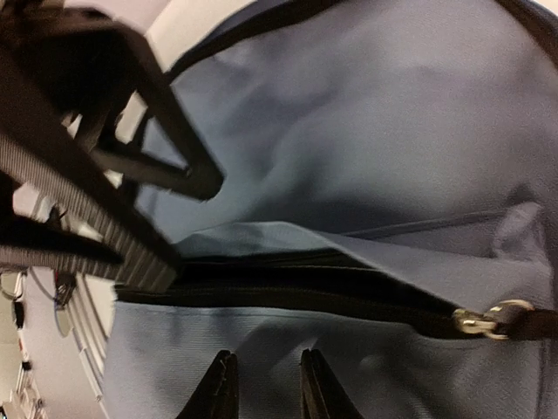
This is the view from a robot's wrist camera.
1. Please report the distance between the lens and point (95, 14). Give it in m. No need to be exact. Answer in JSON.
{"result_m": 0.09}
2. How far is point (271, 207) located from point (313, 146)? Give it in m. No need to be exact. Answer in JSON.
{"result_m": 0.03}
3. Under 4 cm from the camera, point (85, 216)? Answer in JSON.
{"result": false}
